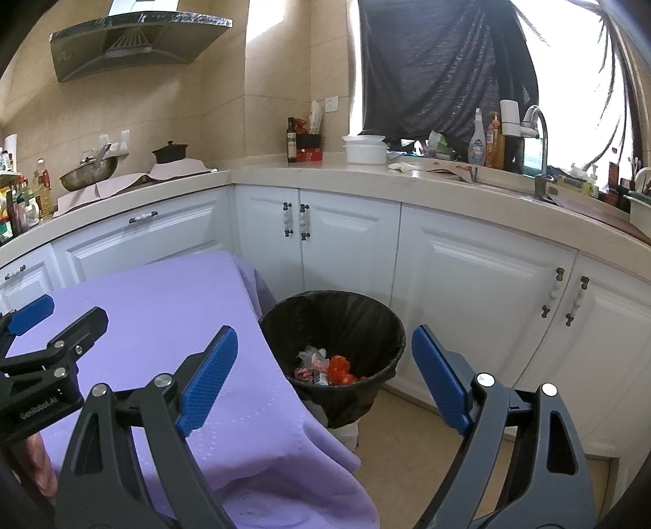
Camera distance of the spot at pixel (304, 362)?
approx. 0.527 m

Which has the larger depth value, the spot at pixel (224, 294) or the spot at pixel (211, 104)?
the spot at pixel (211, 104)

Give the depth of the spot at pixel (194, 91) relative to the camera.
approx. 1.095 m

what is distance of the spot at pixel (295, 451) to the camera
approx. 0.182 m

distance from camera to the spot at pixel (170, 340)?
approx. 0.292 m

Range to the spot at pixel (263, 227)?
approx. 0.936 m

